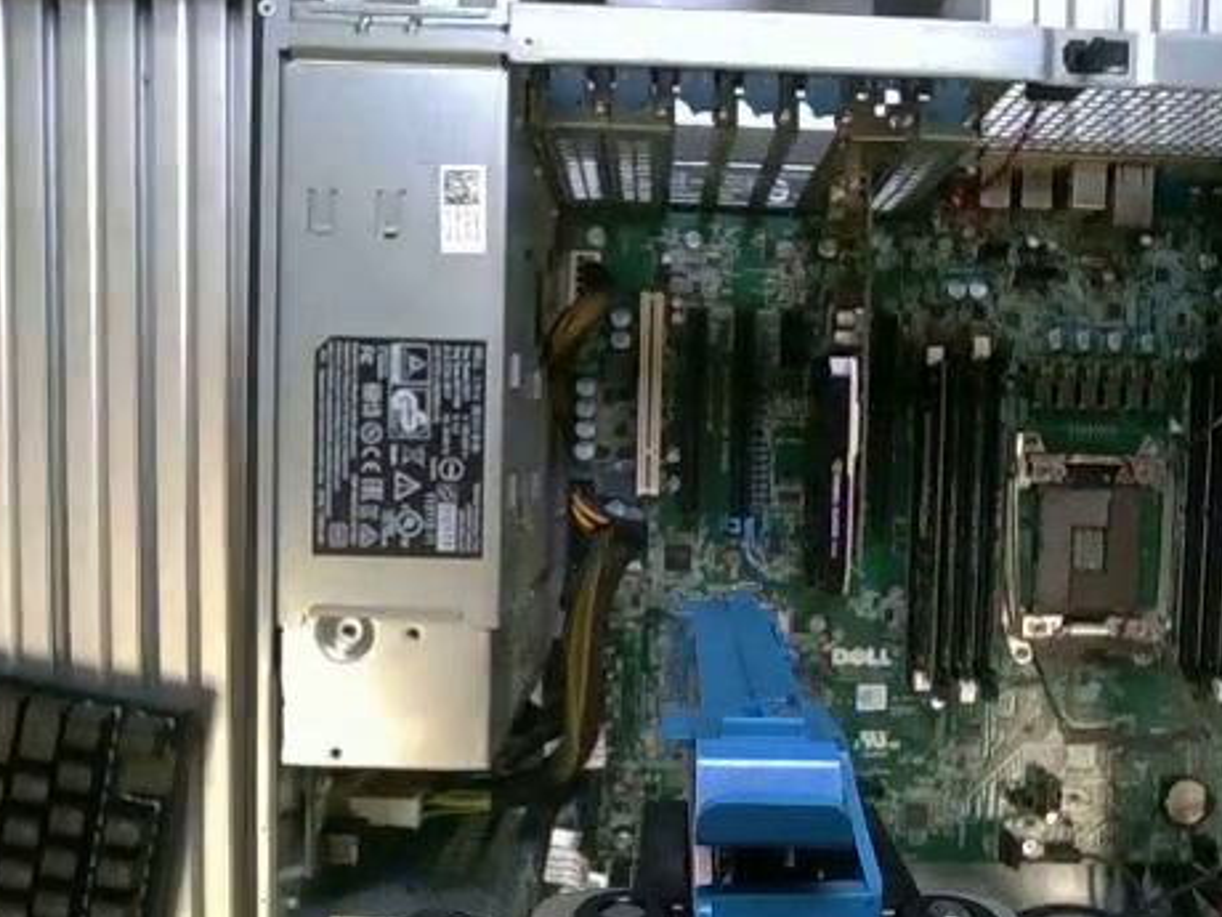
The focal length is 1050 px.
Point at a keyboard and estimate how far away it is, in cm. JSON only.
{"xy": [11, 878], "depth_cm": 44.8}
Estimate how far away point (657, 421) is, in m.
0.445
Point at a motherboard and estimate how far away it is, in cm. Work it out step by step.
Position in the image: (976, 437)
Edge pixels: (924, 217), (942, 860)
Size in the image = √((942 - 924)² + (860 - 217)²) = 643 px
True size ≈ 28.8 cm
Depth = focal length · true size / size in the image = 1050 · 28.8 / 643 = 47.0 cm
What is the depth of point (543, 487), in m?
0.390
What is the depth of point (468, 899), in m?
0.354
